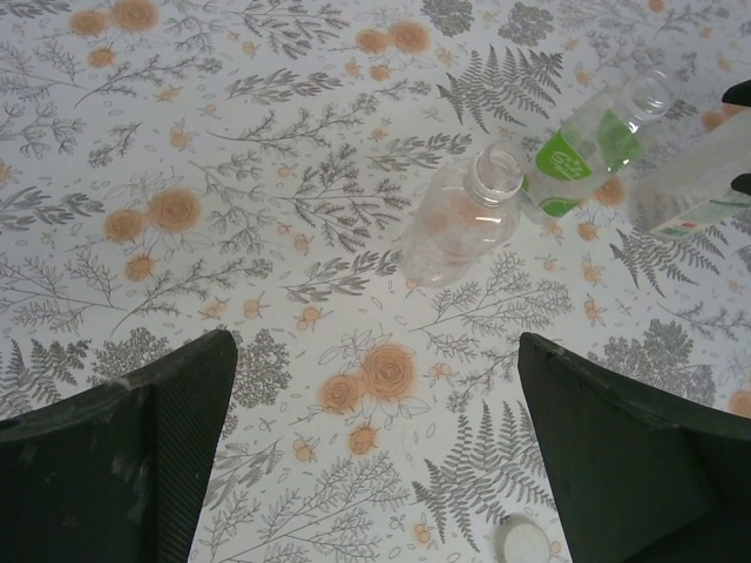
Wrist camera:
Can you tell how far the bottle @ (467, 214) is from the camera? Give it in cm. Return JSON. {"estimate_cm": 28.3}
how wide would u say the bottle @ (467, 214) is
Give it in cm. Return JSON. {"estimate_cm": 6.1}
